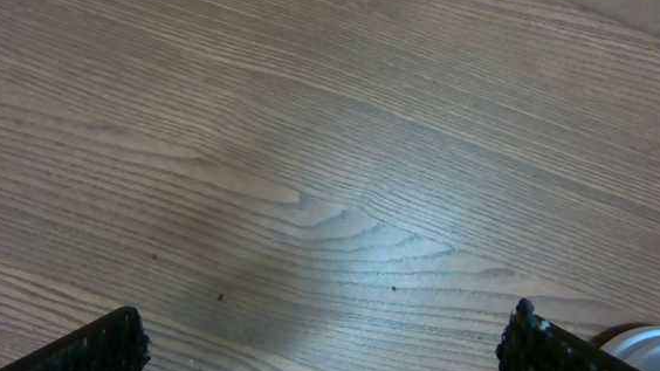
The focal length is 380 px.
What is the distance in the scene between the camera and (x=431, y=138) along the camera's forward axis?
323 mm

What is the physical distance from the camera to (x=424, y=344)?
29.5cm

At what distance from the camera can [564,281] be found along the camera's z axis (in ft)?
1.030

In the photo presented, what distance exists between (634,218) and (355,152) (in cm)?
25.5

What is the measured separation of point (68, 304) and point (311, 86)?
0.251 metres

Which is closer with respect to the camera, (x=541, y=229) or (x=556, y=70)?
(x=541, y=229)

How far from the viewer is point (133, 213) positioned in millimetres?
291

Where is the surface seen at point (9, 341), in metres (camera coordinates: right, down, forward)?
(-0.230, 0.112, 0.269)

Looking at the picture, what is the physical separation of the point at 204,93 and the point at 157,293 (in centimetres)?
16.1

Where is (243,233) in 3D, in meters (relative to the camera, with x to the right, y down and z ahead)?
(-0.067, 0.037, 0.296)

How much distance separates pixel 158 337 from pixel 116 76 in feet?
0.682

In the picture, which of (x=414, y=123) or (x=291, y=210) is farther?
(x=414, y=123)

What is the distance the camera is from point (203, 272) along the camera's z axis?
0.289 metres

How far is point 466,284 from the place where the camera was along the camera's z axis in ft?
1.002

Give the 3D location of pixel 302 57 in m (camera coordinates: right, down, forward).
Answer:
(-0.023, -0.108, 0.325)

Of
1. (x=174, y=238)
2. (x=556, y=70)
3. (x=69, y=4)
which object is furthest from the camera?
(x=556, y=70)

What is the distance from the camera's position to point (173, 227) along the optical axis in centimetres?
29.2

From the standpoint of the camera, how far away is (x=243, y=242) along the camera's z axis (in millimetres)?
295

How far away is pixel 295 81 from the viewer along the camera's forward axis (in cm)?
32.1

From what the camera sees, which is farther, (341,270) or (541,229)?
(541,229)

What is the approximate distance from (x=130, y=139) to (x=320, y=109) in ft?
0.501

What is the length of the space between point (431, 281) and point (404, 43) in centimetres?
20.5

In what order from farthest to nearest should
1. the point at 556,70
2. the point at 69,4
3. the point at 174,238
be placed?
the point at 556,70 → the point at 69,4 → the point at 174,238
